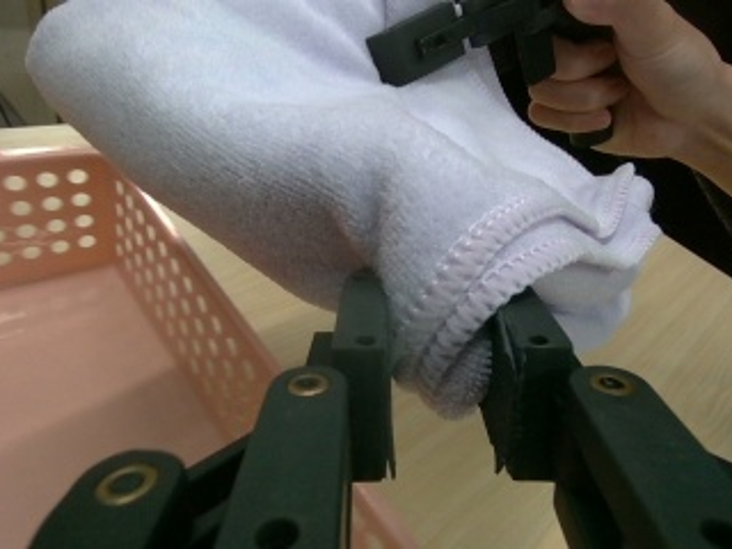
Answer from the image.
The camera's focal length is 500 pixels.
the spot at pixel [275, 353] distance to camera = 32 centimeters
depth at the basket @ [37, 344] = 28 centimeters
depth reading for the spot at pixel [378, 24] = 21 centimeters
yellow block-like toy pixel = not in frame
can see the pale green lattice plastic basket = 0
